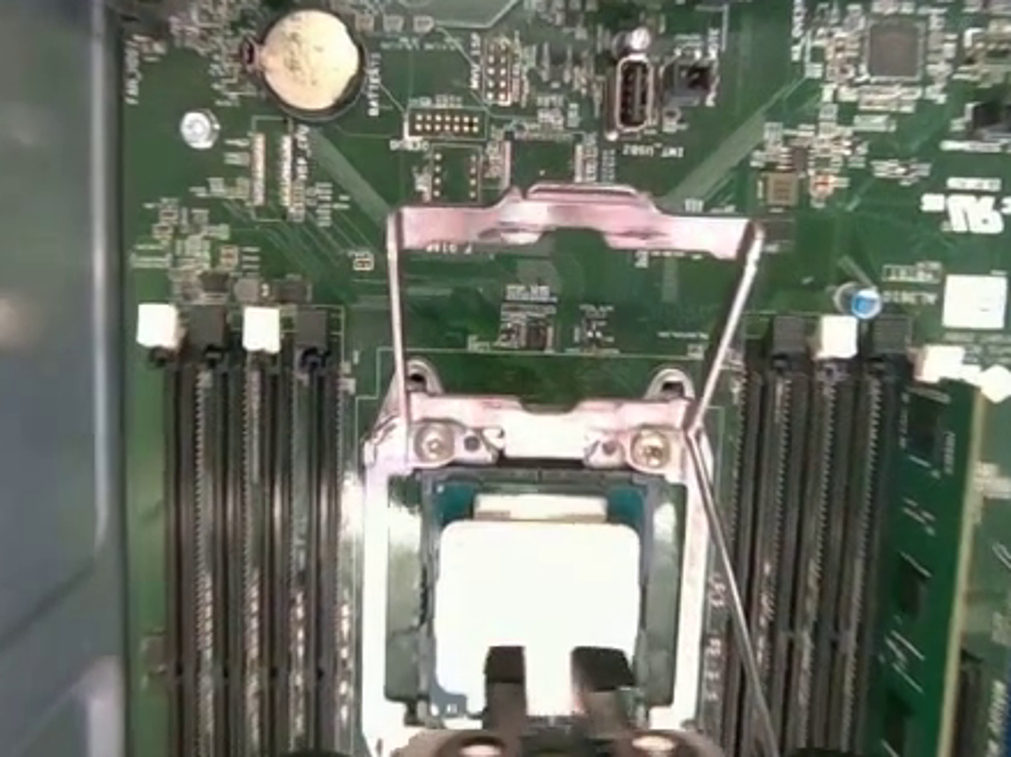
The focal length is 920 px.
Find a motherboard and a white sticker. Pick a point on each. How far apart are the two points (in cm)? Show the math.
Motherboard: at (462, 183), depth ≈ 19.6 cm
White sticker: at (975, 301), depth ≈ 20.1 cm
Offset across the image ≈ 11.6 cm
Depth offset = 20.1 - 19.6 = 0.5 cm
Straight-line distance = √(offset across the image² + depth offset²) = √(11.6² + 0.5²) = 11.6 cm
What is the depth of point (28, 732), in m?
0.167
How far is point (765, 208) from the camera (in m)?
0.198
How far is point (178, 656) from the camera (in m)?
0.203
